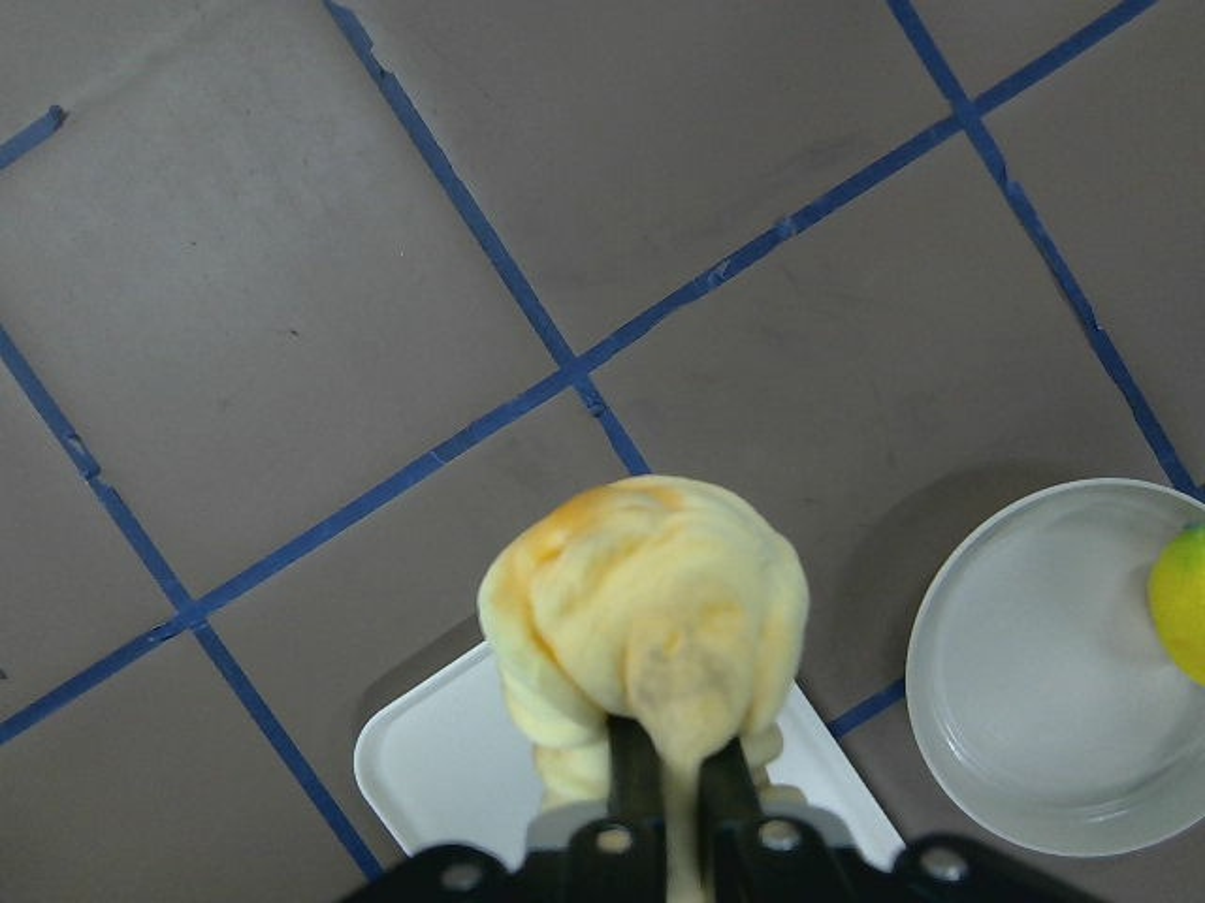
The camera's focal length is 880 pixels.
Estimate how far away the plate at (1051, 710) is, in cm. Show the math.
Physical size ≈ 19.6 cm
Edge pixels: (1055, 488), (1055, 853)
Apparent size = 853 - 488 = 365 px
Depth = focal length * physical size / apparent size = 880 * 19.6 / 365 = 47.3 cm
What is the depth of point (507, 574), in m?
0.171
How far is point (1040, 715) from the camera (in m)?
0.468
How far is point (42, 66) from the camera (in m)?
0.436
